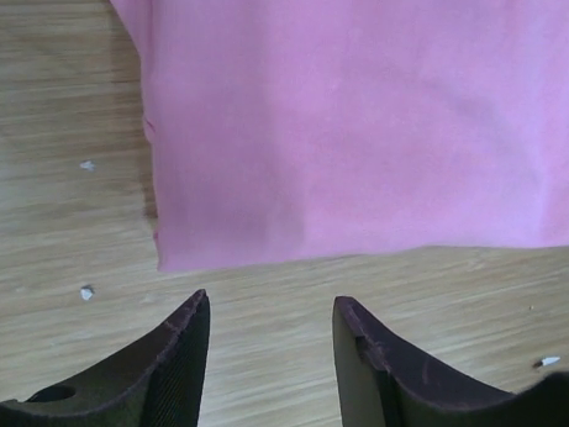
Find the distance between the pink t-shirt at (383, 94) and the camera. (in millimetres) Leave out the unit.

166

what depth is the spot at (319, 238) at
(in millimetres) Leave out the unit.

176

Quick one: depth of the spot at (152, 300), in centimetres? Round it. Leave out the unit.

21

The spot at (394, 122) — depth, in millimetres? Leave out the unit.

172

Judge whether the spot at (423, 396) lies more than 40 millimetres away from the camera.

Yes.

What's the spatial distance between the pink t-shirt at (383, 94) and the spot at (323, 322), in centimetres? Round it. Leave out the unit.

12

